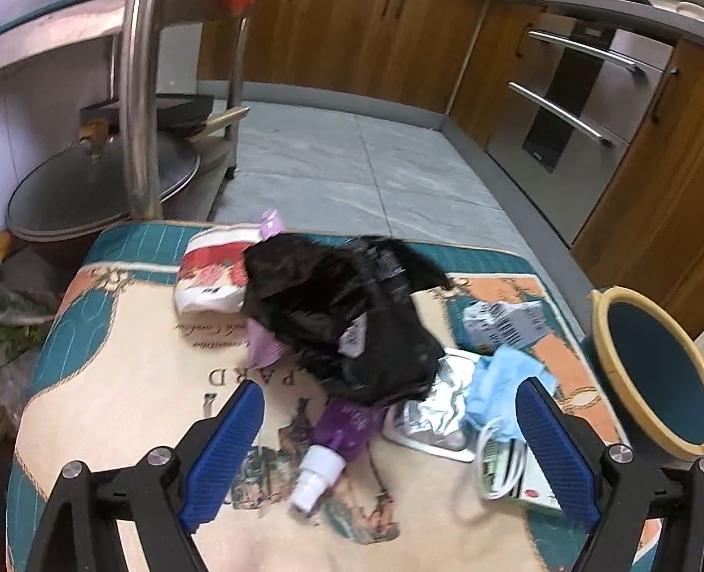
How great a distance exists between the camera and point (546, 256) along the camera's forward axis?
84.6 centimetres

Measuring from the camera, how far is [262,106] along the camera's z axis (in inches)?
53.11

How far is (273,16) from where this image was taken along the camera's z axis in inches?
44.11

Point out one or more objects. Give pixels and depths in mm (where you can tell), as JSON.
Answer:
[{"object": "purple spray bottle", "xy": [334, 444], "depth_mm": 183}, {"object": "patterned mat", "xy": [126, 403], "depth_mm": 189}, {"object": "white cable", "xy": [489, 464]}, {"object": "silver foil pouch", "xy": [436, 407], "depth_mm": 229}, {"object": "blue glove", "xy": [504, 380], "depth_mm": 227}, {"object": "black plastic bag", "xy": [346, 317], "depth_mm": 193}]

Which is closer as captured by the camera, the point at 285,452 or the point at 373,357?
the point at 373,357

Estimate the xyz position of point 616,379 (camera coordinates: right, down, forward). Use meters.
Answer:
(0.250, 0.089, 0.251)

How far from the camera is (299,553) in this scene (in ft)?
0.487

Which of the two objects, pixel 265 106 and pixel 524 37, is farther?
pixel 265 106

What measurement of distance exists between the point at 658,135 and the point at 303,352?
792 mm

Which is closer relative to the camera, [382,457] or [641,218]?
[382,457]

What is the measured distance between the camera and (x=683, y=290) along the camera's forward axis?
0.420 meters

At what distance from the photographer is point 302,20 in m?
1.150

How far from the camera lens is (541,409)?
0.273 ft

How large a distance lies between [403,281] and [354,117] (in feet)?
4.920

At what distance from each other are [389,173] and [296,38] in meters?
0.813

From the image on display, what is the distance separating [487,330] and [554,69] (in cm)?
98.5

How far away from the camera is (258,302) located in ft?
0.669

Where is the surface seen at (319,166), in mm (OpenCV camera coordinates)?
(-105, -363, 1009)
